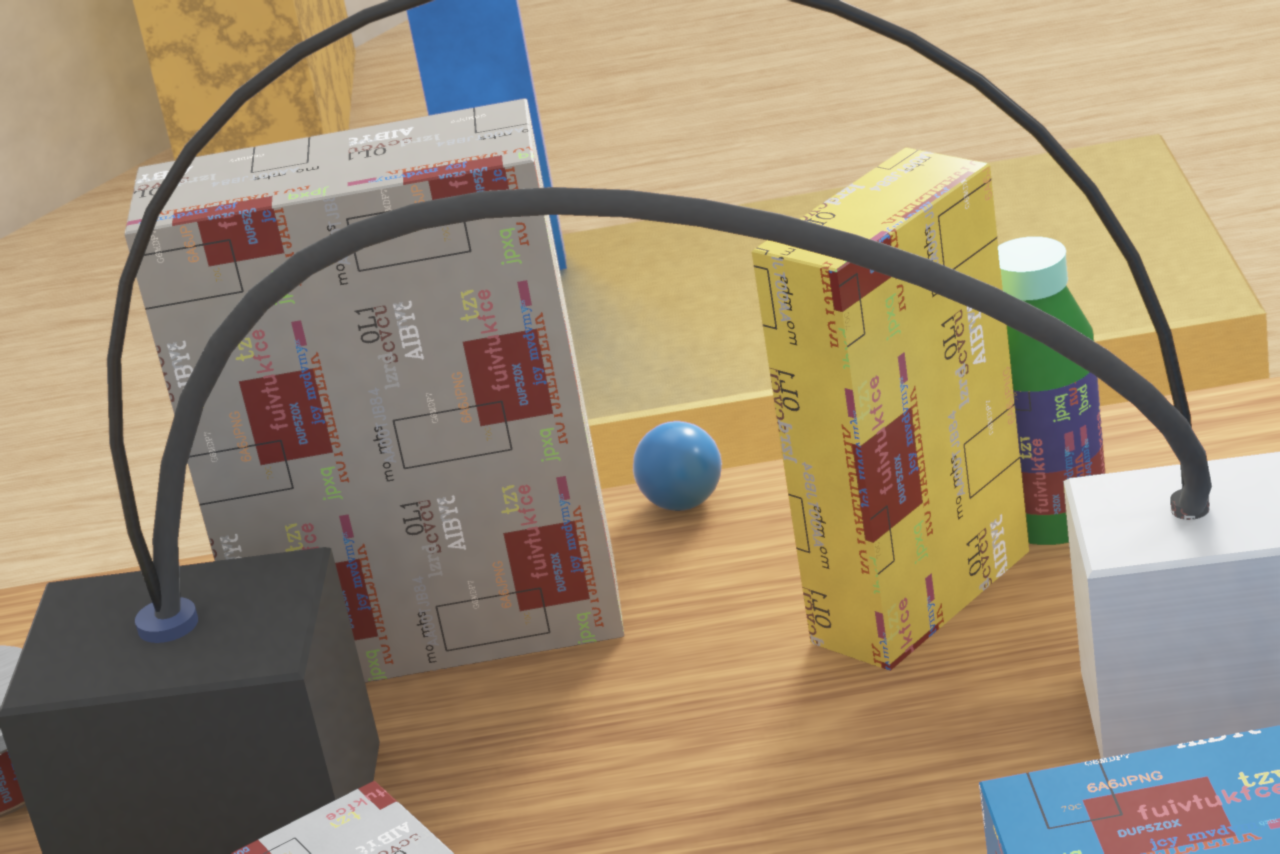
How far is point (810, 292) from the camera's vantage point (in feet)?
3.258

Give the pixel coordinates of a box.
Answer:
[894, 412]

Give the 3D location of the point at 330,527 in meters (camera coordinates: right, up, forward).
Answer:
(-0.124, -0.040, 1.079)

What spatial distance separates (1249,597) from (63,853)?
43.9 centimetres

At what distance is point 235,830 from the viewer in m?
0.987

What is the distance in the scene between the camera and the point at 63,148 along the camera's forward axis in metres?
3.693

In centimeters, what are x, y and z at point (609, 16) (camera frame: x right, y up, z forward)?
(-4.5, 61.0, 401.7)

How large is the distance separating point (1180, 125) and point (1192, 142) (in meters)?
0.055

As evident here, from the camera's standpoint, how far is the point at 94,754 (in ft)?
3.186

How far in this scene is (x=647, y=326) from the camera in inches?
98.32

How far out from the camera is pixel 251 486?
1.067 metres

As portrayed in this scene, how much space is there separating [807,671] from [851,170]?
2381 mm

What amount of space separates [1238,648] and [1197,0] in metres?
2.894

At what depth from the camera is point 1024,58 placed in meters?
3.634

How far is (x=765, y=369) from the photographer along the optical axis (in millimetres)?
2390

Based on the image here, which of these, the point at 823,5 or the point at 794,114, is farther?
the point at 794,114

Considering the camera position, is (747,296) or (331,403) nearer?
(331,403)

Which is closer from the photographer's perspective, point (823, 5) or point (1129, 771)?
point (1129, 771)
